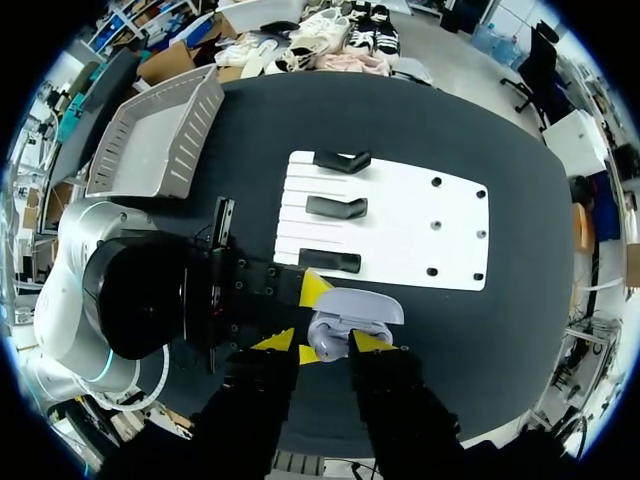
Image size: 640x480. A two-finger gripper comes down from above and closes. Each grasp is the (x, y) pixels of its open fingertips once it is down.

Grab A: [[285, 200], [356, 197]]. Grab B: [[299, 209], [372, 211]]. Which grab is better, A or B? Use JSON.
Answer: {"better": "B", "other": "finger_hits_object"}

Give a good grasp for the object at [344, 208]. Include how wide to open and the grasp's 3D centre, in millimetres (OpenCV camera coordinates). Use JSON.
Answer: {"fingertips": [[334, 227], [337, 194]], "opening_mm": 41, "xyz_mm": [14, -48, 249]}

